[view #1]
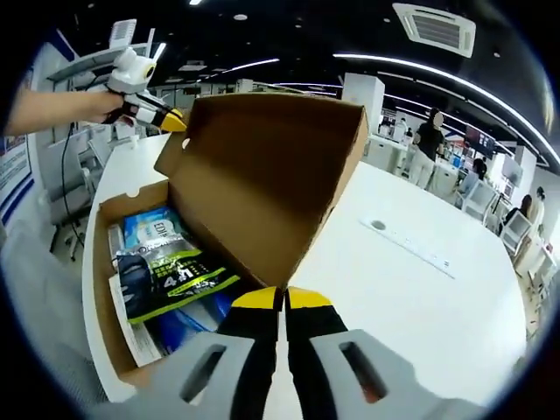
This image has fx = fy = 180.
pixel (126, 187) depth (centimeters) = 43.4
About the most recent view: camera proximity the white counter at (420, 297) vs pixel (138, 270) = pixel (138, 270)
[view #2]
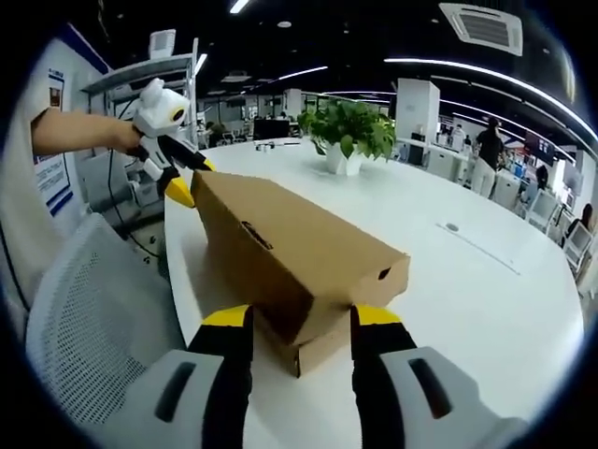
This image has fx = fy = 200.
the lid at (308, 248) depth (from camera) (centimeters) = 13.0
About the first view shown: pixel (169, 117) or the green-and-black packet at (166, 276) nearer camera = green-and-black packet at (166, 276)
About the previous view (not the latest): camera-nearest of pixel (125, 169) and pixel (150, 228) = pixel (150, 228)
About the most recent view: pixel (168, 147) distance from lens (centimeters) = 25.5
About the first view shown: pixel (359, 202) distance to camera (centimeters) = 49.8
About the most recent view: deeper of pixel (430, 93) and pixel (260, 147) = pixel (430, 93)
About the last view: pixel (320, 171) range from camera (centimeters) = 77.2
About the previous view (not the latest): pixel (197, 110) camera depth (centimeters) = 26.4
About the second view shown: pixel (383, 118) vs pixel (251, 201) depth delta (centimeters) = 41.5
